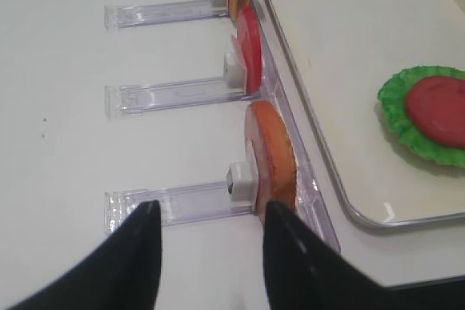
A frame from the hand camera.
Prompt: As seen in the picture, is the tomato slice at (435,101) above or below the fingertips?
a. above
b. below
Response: a

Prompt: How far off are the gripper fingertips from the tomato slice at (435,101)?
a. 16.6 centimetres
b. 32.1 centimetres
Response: b

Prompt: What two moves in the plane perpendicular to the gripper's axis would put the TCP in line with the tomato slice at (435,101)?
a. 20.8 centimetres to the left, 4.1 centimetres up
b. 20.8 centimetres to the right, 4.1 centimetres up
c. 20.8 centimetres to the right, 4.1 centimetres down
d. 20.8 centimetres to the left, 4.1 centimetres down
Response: c

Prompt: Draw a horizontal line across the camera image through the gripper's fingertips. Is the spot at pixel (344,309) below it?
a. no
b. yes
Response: b

